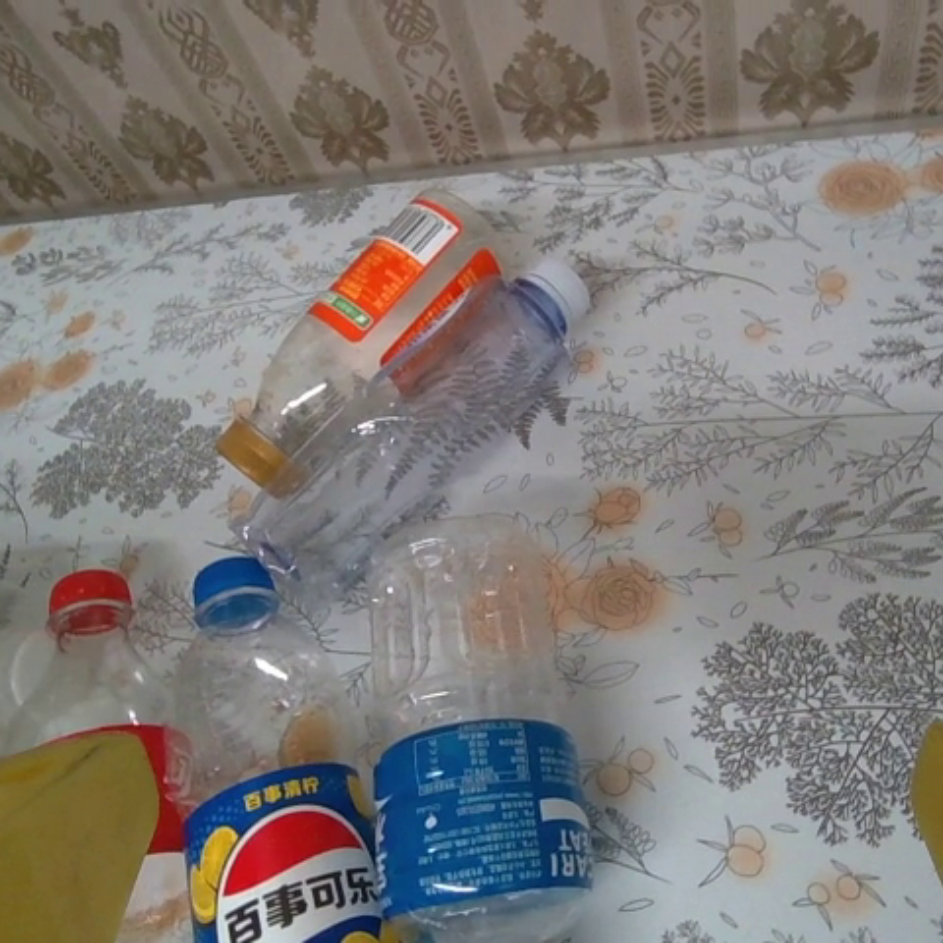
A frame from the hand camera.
Operator: Judging by the picture, is the Pepsi bottle at (274, 855) right of the gripper or left of it?
Robot: left
Operator: Given the Pepsi bottle at (274, 855), is the orange-labelled bottle at (372, 305) down or up from it in the picture?
Robot: up
Operator: So in this frame, is the red-capped bottle at (87, 649) off to the left or the right of the gripper?
Robot: left
Operator: would sliding the gripper to the right take it further from the orange-labelled bottle at (372, 305)?
Robot: yep
Operator: Looking from the gripper camera, is the white-capped bottle at (431, 413) or the blue-labelled bottle at (474, 786) the one farther from the fingertips?
Robot: the white-capped bottle
Operator: With respect to the Pepsi bottle at (274, 855), where is the orange-labelled bottle at (372, 305) in depth from the camera: farther or closer?
Robot: farther
Operator: With respect to the picture, does the orange-labelled bottle at (372, 305) head down or up to reach the red-capped bottle at (87, 649)?
Robot: down
